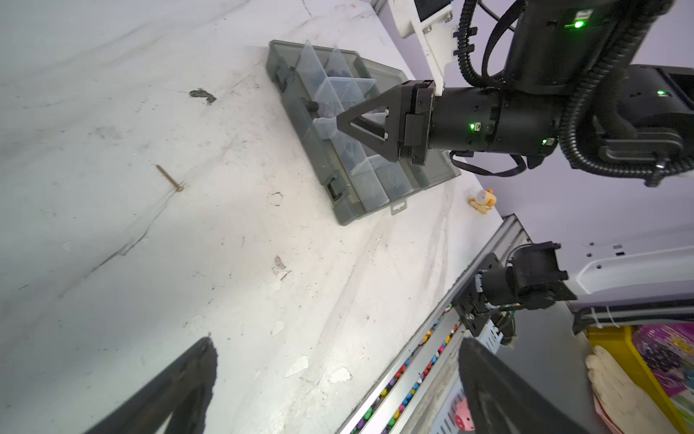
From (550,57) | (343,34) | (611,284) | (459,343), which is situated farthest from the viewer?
(343,34)

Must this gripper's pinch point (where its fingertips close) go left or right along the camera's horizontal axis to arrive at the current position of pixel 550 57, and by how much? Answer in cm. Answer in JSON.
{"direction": "right", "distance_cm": 14.8}

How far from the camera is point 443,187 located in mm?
564

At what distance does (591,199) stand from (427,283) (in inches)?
19.38

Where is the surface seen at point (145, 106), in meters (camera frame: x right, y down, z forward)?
(-0.239, -0.123, 0.300)

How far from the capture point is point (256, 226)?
31.4cm

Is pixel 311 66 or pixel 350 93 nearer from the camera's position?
pixel 311 66

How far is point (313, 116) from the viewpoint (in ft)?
1.412

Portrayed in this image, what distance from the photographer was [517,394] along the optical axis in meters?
0.067

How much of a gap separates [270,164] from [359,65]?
0.964 ft

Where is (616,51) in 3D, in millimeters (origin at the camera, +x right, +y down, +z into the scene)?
(183, -100, 162)

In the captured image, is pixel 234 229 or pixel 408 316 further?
pixel 408 316

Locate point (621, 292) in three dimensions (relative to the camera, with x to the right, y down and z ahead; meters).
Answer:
(0.666, 0.176, 0.580)

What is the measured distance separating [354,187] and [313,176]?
0.240 ft

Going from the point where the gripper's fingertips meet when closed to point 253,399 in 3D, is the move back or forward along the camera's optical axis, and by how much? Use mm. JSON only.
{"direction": "forward", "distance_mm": 154}

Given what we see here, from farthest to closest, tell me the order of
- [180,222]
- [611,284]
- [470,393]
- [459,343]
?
[459,343] → [611,284] → [180,222] → [470,393]

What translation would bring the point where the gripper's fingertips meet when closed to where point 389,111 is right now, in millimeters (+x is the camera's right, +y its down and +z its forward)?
(47, -142, 143)

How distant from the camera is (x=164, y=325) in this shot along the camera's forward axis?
23.5 centimetres

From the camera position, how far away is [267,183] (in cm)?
34.3

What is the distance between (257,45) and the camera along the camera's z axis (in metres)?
0.432

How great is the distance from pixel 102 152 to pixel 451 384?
1.752 ft

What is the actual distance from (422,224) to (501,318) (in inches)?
9.02

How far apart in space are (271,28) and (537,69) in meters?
0.458

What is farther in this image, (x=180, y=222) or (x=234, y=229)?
(x=234, y=229)

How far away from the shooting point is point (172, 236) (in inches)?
10.40

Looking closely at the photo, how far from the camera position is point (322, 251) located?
348mm

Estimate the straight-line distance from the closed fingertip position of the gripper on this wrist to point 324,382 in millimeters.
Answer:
235
